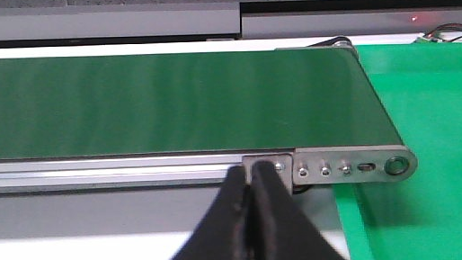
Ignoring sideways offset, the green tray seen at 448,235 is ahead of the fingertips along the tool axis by 6.1 inches.
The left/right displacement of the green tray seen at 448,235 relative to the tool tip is 5.3 inches to the right.
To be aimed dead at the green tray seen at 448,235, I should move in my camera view down.
